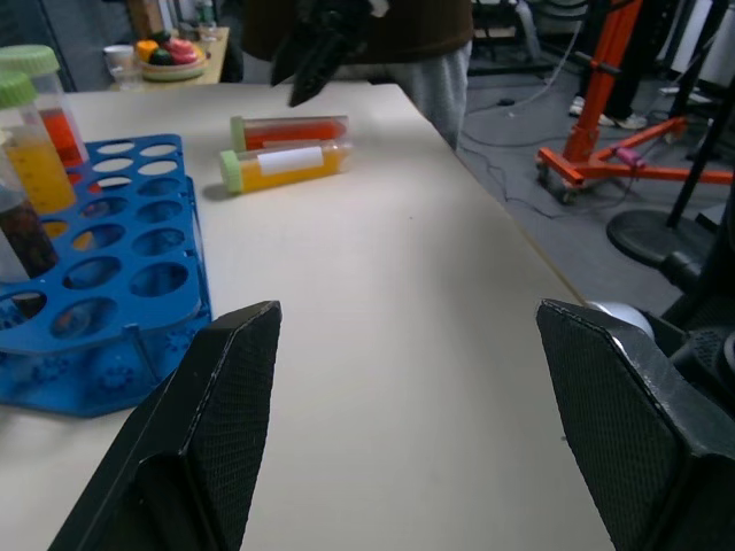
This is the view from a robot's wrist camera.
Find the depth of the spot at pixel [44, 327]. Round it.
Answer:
19cm.
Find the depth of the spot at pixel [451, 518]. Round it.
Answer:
17cm.
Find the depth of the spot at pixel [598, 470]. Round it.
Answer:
8cm.
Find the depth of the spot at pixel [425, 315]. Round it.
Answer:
27cm.
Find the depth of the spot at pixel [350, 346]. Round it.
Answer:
25cm.
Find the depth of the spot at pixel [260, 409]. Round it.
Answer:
9cm.
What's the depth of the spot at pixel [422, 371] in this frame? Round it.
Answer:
23cm.
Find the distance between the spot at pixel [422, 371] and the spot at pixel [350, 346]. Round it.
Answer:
4cm.
